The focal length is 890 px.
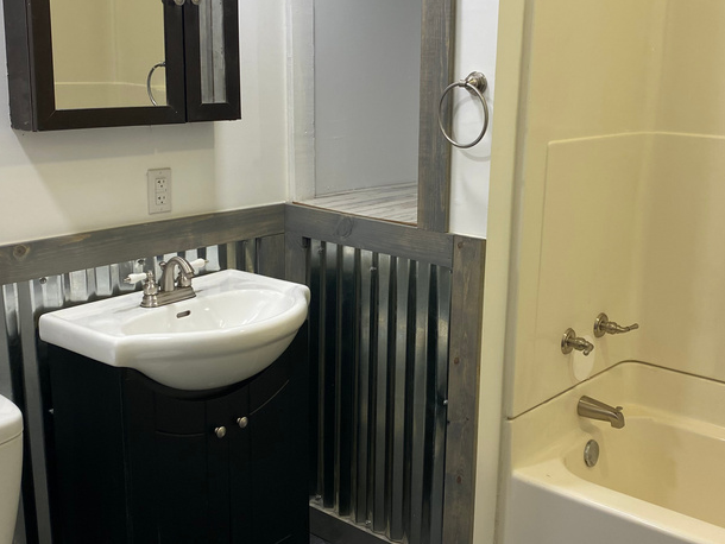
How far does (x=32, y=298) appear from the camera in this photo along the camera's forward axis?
212cm

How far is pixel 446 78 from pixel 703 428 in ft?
4.22

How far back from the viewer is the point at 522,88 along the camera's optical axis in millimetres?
2126

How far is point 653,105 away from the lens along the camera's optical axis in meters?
2.54

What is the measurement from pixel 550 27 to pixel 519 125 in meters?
0.25

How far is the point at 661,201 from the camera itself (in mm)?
2569

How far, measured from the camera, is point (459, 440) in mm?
2296

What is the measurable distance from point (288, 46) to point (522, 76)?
2.57 ft

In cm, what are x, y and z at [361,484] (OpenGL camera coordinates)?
(0, -62, -262)

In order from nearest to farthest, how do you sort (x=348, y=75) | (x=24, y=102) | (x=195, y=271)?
(x=24, y=102) < (x=195, y=271) < (x=348, y=75)

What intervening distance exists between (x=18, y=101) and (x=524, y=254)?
1233 millimetres

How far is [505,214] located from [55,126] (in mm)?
1070

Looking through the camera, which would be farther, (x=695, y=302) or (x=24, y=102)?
(x=695, y=302)

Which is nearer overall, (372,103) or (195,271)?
(195,271)

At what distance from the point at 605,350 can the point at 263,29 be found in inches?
53.7

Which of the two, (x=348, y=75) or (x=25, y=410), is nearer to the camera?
(x=25, y=410)

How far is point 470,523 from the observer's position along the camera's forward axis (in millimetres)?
2338

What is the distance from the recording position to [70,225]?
2.18 m

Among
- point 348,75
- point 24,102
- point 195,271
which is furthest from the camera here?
point 348,75

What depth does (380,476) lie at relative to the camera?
256cm

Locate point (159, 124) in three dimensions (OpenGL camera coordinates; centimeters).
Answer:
(-51, 37, -225)

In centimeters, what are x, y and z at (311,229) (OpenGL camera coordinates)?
(-15, 12, -259)

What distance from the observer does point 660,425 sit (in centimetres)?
261
